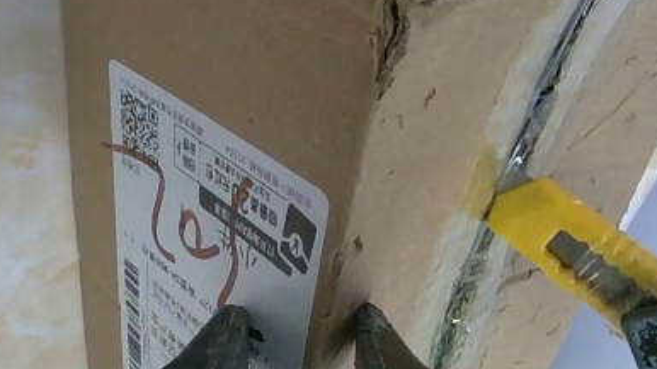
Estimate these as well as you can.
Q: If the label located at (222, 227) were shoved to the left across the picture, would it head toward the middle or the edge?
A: The edge
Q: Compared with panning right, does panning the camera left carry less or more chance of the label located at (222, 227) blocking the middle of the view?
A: More
